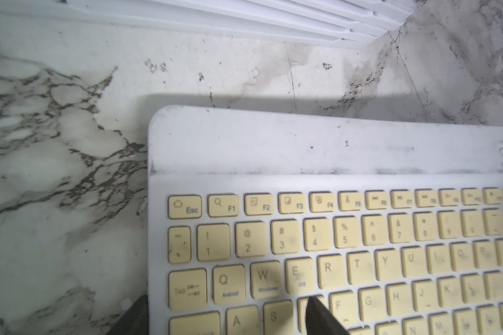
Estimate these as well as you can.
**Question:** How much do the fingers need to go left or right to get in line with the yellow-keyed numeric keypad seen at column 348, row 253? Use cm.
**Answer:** right: 5.7

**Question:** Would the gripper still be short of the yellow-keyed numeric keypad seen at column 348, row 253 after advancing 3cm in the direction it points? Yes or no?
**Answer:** No

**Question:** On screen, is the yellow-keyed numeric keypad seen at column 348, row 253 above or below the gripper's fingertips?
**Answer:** Above

